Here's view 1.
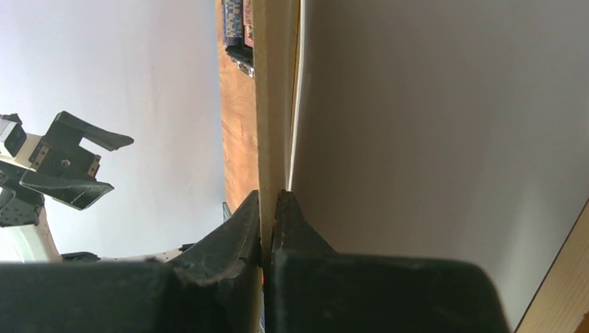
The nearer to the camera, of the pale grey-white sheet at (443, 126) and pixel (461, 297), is pixel (461, 297).
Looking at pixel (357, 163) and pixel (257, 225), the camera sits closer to pixel (257, 225).
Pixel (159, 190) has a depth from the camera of 110.9 centimeters.
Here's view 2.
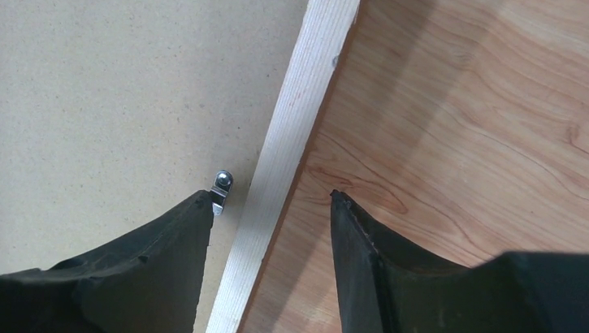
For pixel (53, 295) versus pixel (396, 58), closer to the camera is pixel (53, 295).
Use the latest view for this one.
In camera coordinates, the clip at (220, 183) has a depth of 15.9 centimeters.
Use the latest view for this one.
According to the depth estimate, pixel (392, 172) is 17.6 centimeters from the camera.
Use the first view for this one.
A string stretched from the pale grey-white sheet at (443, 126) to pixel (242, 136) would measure 59.5 centimeters.
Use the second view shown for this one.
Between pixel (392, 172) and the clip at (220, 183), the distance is 8.5 centimeters.
